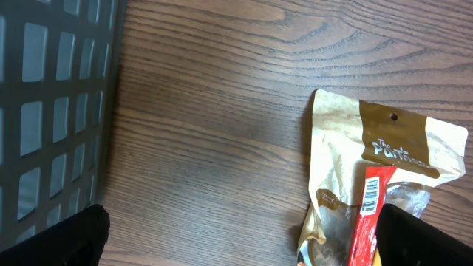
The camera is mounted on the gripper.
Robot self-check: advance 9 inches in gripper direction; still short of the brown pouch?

no

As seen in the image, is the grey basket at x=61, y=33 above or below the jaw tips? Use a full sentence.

In the image, the grey basket at x=61, y=33 is above the jaw tips.

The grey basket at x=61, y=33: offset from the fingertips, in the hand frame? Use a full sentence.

From the current fingertip position, the grey basket is reached by moving 4.1 inches to the left, 2.5 inches up and 3.2 inches forward.

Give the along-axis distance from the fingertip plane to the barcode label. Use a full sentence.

Depth-wise, along the approach, the barcode label lies in front of the fingers by 3.5 inches.

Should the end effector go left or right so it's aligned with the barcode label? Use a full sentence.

In this image, the barcode label sits on the gripper's right.

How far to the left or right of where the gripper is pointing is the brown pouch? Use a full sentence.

Laterally, the brown pouch lies away from the gripper tips by 4.6 inches to the right.

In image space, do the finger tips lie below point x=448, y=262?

No.

